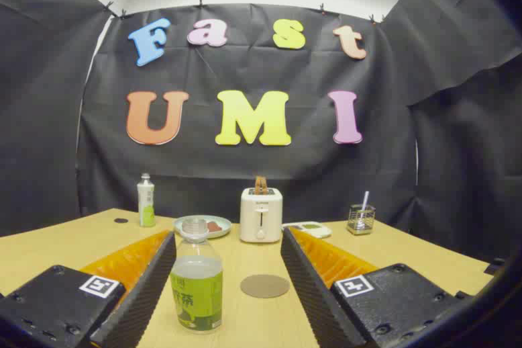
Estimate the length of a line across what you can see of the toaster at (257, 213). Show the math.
Real size: about 12.2 cm
Opposite edges: (240, 213), (282, 213)
Apparent size = 282 - 240 = 42 px
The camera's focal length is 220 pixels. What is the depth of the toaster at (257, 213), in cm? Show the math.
Depth = focal length * real size / apparent size = 220 * 12.2 / 42 = 63.9 cm
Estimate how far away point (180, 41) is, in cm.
105.3
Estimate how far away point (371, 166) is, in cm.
93.0
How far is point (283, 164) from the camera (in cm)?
95.5
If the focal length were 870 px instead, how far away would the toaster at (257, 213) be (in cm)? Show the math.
Depth = focal length * real size / apparent size = 870 * 12.2 / 42 = 252.7 cm
